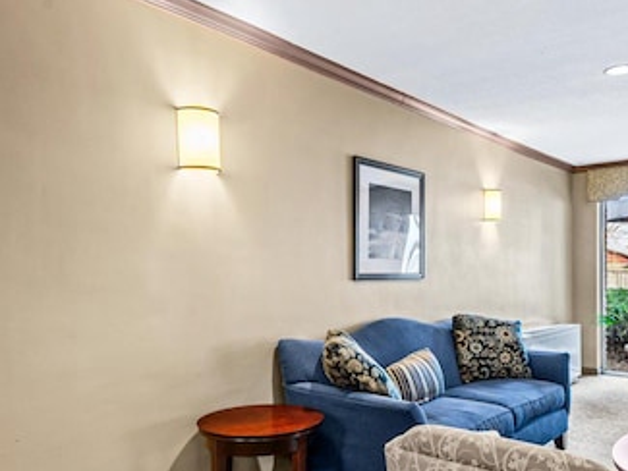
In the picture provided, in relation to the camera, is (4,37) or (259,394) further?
(259,394)

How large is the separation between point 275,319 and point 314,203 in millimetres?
703

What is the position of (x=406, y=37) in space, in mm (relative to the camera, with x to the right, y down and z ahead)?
(495, -1010, 2970)

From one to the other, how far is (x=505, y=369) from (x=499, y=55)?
1981 millimetres

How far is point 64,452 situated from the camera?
2.26 meters

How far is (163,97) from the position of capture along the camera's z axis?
2680 mm

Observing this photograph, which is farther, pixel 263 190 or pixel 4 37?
pixel 263 190

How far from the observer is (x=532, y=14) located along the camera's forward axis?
2620 millimetres

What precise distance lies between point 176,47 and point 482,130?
109 inches

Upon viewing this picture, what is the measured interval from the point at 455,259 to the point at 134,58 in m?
2.72

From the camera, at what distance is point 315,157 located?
10.9 feet

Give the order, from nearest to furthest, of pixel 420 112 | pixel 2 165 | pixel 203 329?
pixel 2 165 < pixel 203 329 < pixel 420 112

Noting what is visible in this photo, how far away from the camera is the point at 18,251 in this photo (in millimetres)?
2216

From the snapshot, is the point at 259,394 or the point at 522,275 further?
the point at 522,275

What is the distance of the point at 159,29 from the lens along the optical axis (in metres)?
2.69

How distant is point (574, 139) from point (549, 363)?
7.46ft

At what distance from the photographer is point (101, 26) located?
2.52 meters

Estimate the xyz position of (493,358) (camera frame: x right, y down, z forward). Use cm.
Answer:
(122, 83, 364)

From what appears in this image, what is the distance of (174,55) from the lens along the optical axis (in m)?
2.73

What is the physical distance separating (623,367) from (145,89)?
18.7 ft

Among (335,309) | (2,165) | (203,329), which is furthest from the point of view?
(335,309)

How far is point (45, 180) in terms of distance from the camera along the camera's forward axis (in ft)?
7.58

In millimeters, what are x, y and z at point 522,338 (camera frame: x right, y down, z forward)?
(1636, 807, 4184)
